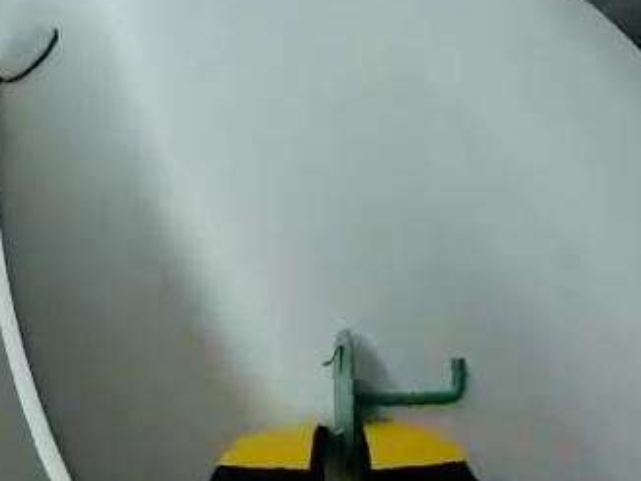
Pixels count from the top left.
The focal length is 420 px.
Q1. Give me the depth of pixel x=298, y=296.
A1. about 13.9 cm

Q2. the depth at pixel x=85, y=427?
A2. about 12.7 cm

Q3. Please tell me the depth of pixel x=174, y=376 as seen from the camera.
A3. about 13.3 cm

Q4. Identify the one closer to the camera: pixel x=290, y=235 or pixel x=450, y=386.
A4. pixel x=450, y=386

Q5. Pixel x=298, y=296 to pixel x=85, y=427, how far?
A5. about 9.8 cm

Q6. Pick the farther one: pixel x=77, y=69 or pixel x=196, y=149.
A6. pixel x=77, y=69

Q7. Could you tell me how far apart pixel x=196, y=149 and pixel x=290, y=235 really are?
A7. about 5.6 cm

